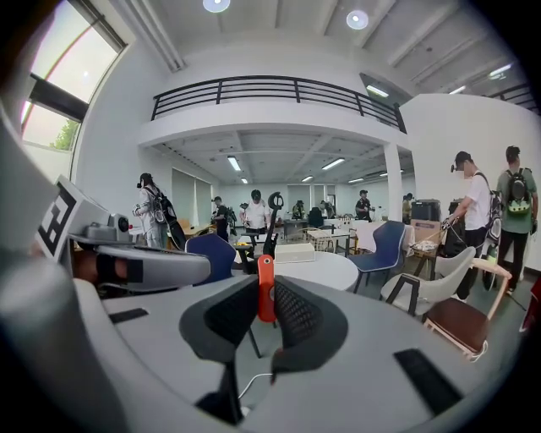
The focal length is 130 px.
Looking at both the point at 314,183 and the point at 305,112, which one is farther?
the point at 314,183

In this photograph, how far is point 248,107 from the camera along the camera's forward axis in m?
1.75

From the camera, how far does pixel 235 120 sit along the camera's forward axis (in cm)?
176.6

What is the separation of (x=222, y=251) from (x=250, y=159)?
379.0 centimetres

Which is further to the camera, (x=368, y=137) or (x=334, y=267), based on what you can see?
(x=368, y=137)

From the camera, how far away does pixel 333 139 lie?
2.74m

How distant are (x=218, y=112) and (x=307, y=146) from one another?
244.0 cm

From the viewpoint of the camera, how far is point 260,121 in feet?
5.90

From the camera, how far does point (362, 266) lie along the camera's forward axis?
0.99 m

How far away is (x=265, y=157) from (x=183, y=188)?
287.5 centimetres

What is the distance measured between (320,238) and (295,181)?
368.6 centimetres

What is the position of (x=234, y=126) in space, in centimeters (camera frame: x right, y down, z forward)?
(-56.8, -144.9, 183.5)

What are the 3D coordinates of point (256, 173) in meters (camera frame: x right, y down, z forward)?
(-0.503, -1.627, 5.015)

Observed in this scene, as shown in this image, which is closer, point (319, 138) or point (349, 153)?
point (319, 138)

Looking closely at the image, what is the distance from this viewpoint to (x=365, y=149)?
300.8cm

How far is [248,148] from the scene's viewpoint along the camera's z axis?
327.0 centimetres

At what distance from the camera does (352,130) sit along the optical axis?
74.85 inches

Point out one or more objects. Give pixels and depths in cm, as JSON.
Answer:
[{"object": "orange utility knife", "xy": [265, 275], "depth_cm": 11.3}]
